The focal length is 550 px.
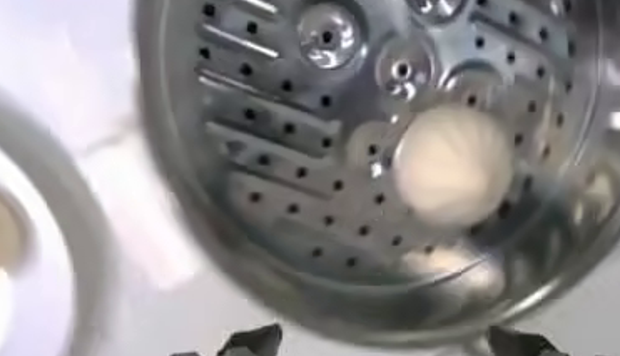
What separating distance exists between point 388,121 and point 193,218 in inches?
5.67

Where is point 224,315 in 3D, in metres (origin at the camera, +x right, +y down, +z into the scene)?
(-0.077, 0.126, 0.506)

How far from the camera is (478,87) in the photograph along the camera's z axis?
1.156ft

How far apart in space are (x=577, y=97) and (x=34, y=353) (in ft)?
1.55

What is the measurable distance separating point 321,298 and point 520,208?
16.0 centimetres

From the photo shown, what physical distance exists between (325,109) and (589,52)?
185 mm

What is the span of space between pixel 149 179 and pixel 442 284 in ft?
0.66

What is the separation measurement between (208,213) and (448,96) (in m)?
0.17

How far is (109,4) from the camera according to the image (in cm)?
43.5

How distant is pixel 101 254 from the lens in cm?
47.4

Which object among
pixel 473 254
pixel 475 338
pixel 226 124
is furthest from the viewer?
pixel 473 254

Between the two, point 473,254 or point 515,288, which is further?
point 473,254

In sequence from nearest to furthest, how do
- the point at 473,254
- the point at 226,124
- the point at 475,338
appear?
the point at 475,338 → the point at 226,124 → the point at 473,254

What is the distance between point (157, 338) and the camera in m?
0.50

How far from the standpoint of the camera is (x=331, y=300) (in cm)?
31.2

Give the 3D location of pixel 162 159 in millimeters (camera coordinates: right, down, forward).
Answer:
(-69, -8, 267)

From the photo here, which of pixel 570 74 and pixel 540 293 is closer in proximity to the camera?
pixel 540 293

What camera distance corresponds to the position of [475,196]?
317 mm

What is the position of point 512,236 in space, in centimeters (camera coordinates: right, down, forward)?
(14.1, 4.1, 36.8)

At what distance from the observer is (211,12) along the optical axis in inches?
12.48

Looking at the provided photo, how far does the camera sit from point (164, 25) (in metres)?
0.30

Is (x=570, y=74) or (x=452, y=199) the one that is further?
(x=570, y=74)

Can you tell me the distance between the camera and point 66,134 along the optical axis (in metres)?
0.45
